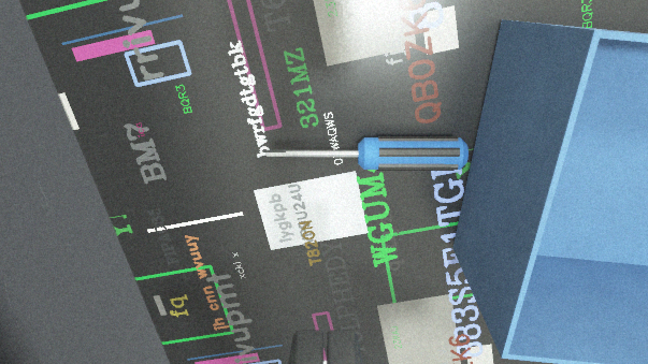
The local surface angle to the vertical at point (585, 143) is 90 deg.
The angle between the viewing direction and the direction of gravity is 21 deg.
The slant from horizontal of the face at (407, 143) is 54 deg.
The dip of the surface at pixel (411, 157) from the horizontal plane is 6 deg.
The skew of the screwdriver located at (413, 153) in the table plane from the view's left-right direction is 1 deg.
